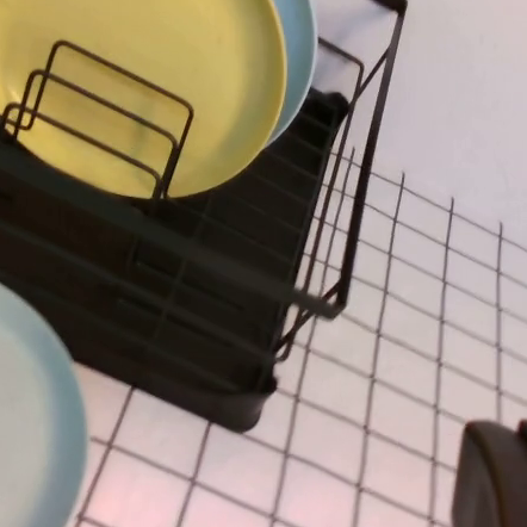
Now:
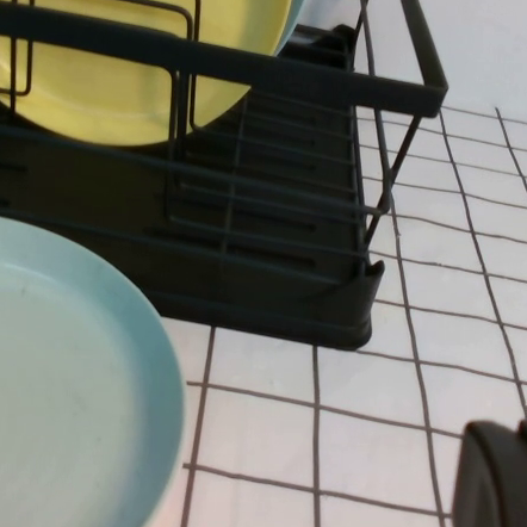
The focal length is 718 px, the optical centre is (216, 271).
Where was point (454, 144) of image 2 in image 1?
[399, 234]
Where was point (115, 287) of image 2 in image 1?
[58, 354]
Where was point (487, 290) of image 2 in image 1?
[368, 395]
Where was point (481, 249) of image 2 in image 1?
[378, 353]
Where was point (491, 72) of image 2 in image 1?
[457, 172]
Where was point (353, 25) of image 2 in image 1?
[347, 100]
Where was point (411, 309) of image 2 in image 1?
[300, 402]
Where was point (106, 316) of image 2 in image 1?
[45, 375]
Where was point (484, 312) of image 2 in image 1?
[357, 417]
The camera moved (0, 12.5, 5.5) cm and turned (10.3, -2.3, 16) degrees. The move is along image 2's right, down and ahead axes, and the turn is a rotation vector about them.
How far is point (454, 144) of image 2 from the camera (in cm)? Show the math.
Match in image 1: (399, 234)
Lens distortion: small
Without the rotation = (399, 234) rotated by (-10.3, 2.3, -16) degrees = (430, 308)
Disparity in y = 308 - 144 = 164 px
Pixels from centre = 308 - 271 = 37 px
Depth = (focal length · move down - pixels from centre · move ahead) / disparity = (718 · 12.5 - 37 · 5.5) / 164 = (8975 - 203.5) / 164 = 8771.5 / 164 = 53.5 cm
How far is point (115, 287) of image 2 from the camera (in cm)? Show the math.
Match in image 1: (58, 354)
Lens distortion: small
Without the rotation = (58, 354) rotated by (-10.3, 2.3, -16) degrees = (130, 525)
Disparity in y = 525 - 287 = 238 px
Pixels from centre = 525 - 271 = 254 px
Depth = (focal length · move down - pixels from centre · move ahead) / disparity = (718 · 12.5 - 254 · 5.5) / 238 = (8975 - 1397) / 238 = 7578 / 238 = 31.8 cm
